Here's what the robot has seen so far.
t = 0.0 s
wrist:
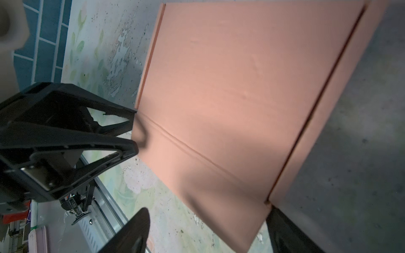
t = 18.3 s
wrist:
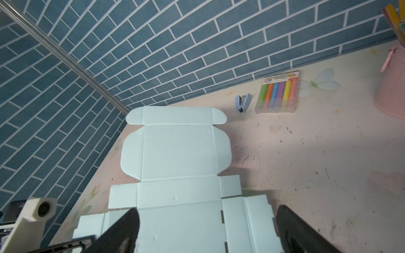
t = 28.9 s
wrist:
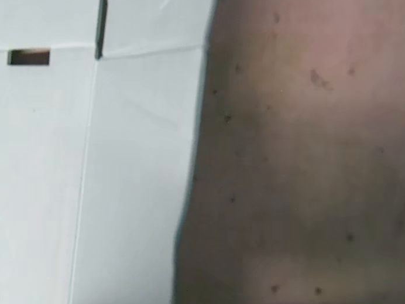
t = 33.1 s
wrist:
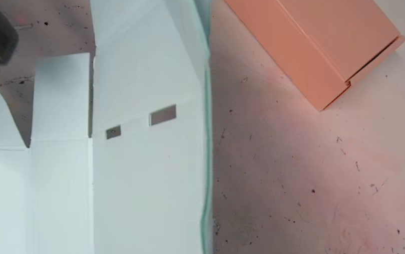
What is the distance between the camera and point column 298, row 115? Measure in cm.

~34.3 centimetres

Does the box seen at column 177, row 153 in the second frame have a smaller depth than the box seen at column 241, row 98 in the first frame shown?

No

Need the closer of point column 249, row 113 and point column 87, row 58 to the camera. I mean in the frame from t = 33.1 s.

Point column 87, row 58

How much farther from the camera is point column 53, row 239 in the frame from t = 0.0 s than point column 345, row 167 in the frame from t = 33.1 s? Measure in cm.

10.3 centimetres

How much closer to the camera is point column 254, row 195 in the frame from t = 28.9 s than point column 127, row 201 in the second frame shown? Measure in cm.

13.0 centimetres

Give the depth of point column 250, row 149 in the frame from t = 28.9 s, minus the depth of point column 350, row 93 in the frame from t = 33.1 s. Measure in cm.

-27.6 centimetres

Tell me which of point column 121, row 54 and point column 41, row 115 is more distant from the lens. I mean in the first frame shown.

Point column 121, row 54

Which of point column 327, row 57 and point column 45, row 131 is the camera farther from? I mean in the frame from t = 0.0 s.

Point column 45, row 131

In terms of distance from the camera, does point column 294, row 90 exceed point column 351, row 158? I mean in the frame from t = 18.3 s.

Yes

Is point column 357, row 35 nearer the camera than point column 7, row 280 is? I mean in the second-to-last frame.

Yes

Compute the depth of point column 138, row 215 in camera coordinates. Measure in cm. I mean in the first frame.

~8.3 centimetres

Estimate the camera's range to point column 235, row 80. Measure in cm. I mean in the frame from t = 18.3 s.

~58.7 centimetres

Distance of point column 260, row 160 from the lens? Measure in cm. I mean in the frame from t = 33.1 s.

~30.9 centimetres

